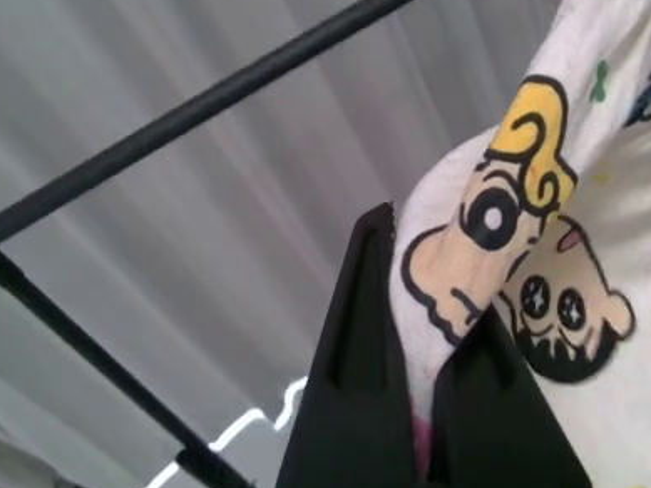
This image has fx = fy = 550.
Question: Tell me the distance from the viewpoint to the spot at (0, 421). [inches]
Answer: approximately 56.3 in

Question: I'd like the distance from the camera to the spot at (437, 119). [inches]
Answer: approximately 55.3 in

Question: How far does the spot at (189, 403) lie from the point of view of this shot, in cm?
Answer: approximately 162.4 cm

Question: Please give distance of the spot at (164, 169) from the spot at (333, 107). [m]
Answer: approximately 0.426 m

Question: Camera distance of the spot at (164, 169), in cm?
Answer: approximately 128.1 cm

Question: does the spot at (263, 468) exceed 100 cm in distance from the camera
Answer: yes

